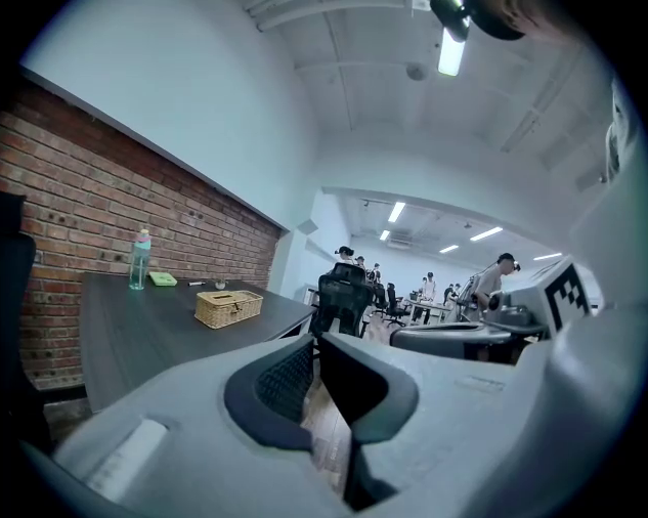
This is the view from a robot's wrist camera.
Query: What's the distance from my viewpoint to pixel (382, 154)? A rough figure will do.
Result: 6 ft
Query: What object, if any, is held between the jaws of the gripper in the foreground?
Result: Nothing; the gripper is empty
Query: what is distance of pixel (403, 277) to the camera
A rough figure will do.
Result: 15 ft
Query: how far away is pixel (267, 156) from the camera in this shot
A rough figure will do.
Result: 4 ft
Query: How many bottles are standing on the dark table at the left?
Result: There is one bottle on the table.
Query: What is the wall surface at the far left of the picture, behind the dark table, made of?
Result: Reddish-brown brick
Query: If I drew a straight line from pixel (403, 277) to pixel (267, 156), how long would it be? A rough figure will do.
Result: 16 ft
